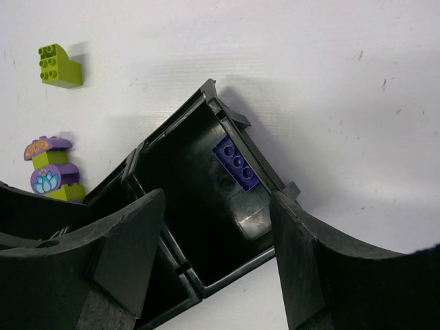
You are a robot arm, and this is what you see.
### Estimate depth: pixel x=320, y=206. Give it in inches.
11.0 in

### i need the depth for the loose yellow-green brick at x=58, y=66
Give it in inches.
13.8 in

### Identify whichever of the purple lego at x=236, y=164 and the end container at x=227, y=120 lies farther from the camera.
The purple lego

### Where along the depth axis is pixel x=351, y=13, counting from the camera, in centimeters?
25.9 cm

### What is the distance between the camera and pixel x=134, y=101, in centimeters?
35.5 cm

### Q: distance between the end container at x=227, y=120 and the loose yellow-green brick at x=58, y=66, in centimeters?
26.9 cm

